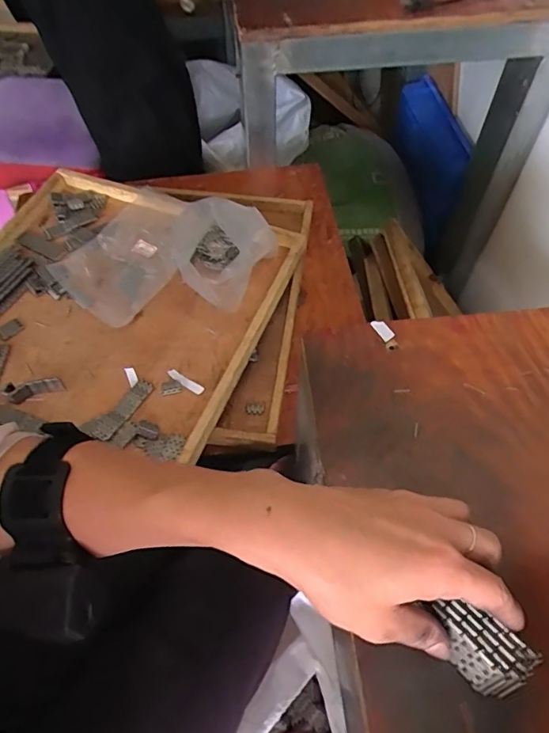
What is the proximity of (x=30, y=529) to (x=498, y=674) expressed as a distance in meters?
0.25

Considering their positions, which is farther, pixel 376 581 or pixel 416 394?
pixel 416 394

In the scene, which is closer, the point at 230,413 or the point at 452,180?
the point at 230,413

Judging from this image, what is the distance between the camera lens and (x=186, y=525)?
0.24m

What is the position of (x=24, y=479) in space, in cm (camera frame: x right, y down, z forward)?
(-13.5, 6.1, 27.0)

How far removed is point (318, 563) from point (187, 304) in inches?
18.70

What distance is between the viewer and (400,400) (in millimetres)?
356

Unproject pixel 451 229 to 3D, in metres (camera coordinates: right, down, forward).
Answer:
(0.369, -0.285, 1.045)

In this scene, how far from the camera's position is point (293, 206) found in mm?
762

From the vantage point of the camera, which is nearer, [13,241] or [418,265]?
[13,241]

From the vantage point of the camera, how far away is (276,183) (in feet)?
2.68

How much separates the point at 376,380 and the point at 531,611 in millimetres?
168

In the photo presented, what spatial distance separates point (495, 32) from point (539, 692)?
0.81 metres

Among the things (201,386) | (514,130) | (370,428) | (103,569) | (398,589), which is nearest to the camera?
(398,589)

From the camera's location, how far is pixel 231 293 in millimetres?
646

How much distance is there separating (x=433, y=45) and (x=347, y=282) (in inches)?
14.62

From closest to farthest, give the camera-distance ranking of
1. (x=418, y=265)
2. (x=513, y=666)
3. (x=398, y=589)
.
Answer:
(x=398, y=589) → (x=513, y=666) → (x=418, y=265)

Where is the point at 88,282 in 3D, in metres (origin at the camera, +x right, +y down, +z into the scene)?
(-0.253, -0.115, 0.683)

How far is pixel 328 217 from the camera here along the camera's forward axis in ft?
2.55

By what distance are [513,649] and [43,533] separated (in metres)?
0.25

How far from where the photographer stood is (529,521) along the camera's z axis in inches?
12.29

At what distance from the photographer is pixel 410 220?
4.045 ft

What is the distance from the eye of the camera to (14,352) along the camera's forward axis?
60.8 centimetres
